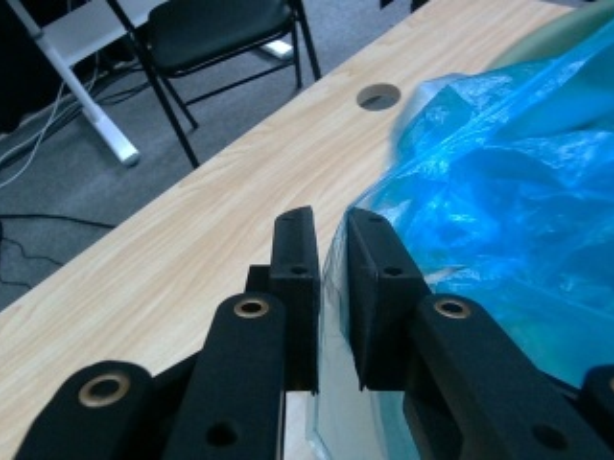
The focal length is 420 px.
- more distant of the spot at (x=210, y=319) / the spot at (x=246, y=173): the spot at (x=246, y=173)
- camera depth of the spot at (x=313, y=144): 452 millimetres
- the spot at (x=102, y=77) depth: 1907 millimetres
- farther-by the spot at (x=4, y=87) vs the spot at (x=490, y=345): 1600 millimetres
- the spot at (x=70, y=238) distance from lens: 1331 millimetres
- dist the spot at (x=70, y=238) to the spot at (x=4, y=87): 850 millimetres
